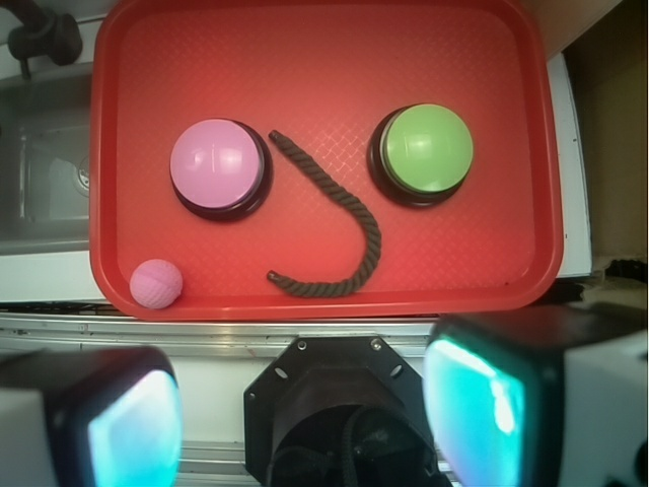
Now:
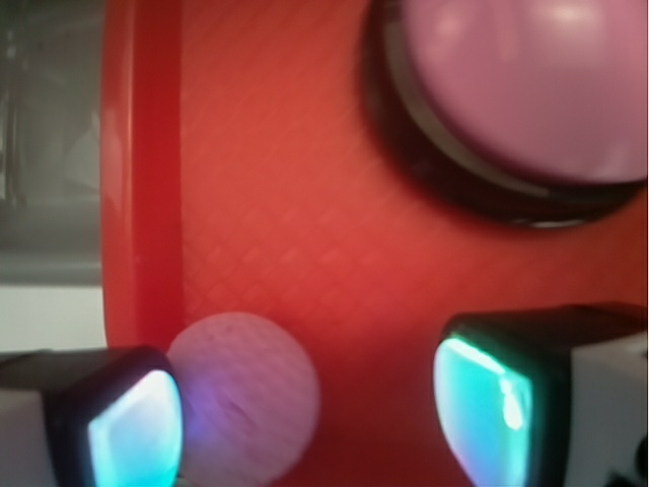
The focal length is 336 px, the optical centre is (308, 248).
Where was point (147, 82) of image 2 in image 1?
[104, 176]
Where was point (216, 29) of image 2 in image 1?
[129, 156]
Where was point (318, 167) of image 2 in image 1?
[164, 205]
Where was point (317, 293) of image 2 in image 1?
[163, 247]
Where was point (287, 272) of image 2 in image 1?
[153, 240]
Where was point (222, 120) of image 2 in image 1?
[131, 188]
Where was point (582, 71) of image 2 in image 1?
[215, 182]
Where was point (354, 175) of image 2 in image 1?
[175, 207]
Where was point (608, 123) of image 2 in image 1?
[222, 194]
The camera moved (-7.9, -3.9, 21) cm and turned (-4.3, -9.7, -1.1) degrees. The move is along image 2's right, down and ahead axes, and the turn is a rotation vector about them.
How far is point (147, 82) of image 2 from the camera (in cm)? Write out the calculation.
Same point in image 1: (104, 176)
Lens distortion: too large to triangulate
Estimated depth ~ 9.6 cm
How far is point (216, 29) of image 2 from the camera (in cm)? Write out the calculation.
Same point in image 1: (129, 156)
Lens distortion: too large to triangulate
Estimated depth ~ 10.4 cm
